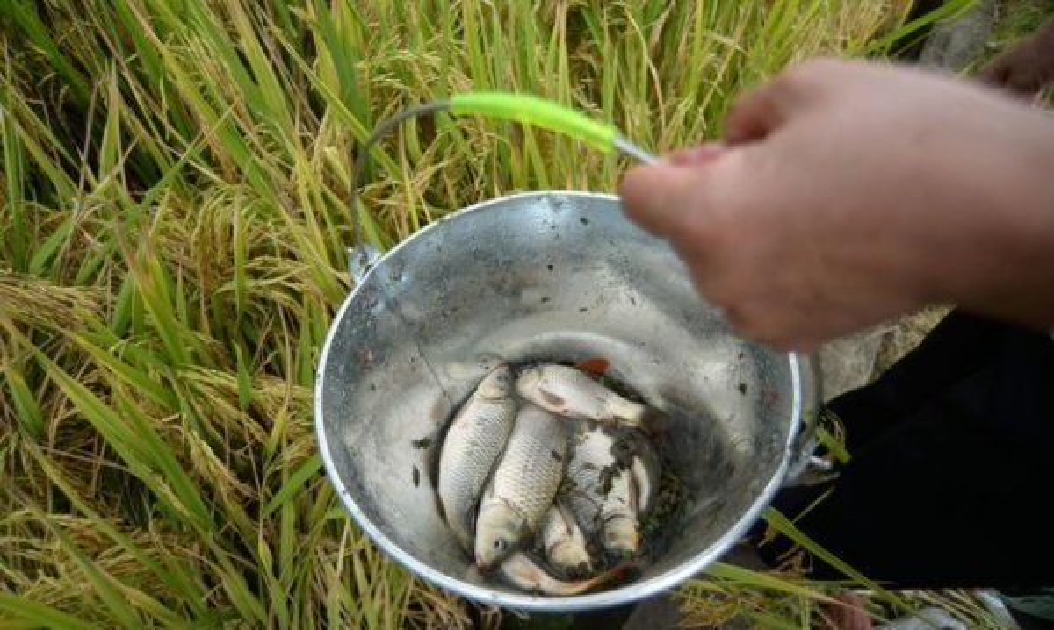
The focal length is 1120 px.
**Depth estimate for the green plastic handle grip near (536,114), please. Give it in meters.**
Looks like 0.521 m.

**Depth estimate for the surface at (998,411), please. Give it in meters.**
Looks like 0.651 m.

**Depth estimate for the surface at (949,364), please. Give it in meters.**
Looks like 0.751 m.

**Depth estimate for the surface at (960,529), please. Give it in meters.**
Looks like 0.697 m.

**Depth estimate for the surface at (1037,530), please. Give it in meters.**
Looks like 0.661 m.

